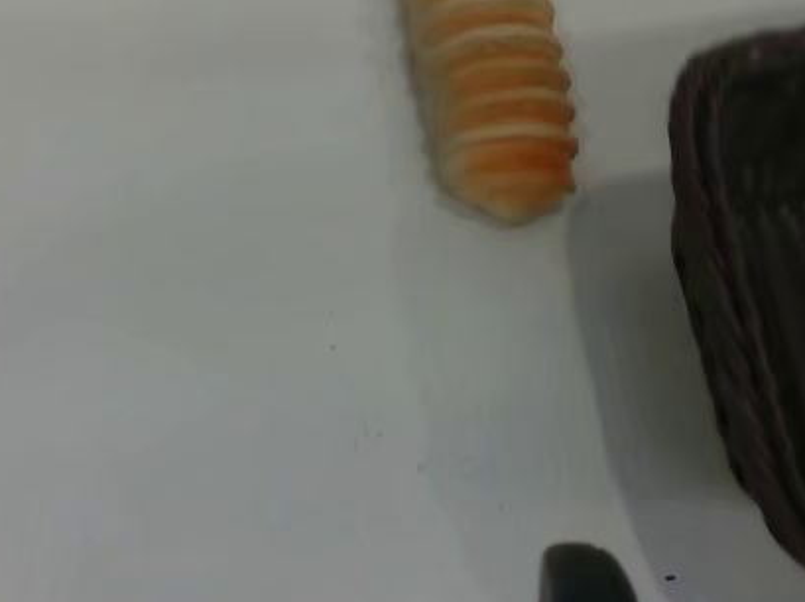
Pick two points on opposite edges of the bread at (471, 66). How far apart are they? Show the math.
Actual size ≈ 6.5 cm
Edge pixels: (413, 78), (562, 48)
Size in pixels = √((562 - 413)² + (78 - 48)²) = 152 px
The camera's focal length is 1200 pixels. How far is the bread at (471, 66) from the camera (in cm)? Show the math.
Distance from the camera = focal length · actual size / size in pixels = 1200 · 6.5 / 152 = 51.3 cm
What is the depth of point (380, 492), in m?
0.476
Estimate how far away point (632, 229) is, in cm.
52.5
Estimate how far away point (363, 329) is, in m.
0.498
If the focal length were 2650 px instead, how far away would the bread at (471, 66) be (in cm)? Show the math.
Distance from the camera = focal length · actual size / size in pixels = 2650 · 6.5 / 152 = 113.3 cm
